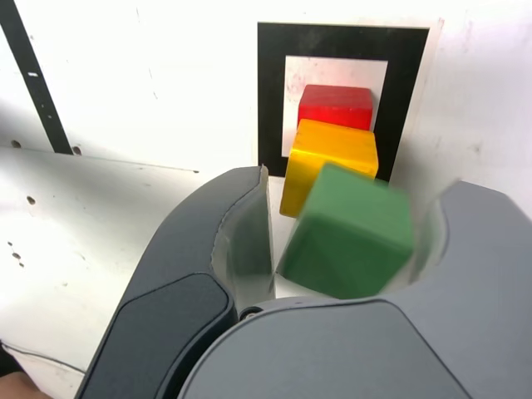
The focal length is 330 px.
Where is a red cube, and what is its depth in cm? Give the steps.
Location: (336, 109)
Edge pixels: (300, 104), (373, 109)
Size in pixels = sqrt((373 - 300)**2 + (109 - 104)**2) = 73 px
Real size ~ 3.9 cm
Depth = focal length * real size / size in pixels = 330 * 3.9 / 73 = 17.6 cm
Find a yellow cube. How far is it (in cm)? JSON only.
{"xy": [326, 160], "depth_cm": 14.8}
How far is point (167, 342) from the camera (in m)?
0.06
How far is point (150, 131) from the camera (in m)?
0.26
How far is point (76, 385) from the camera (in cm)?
60.8
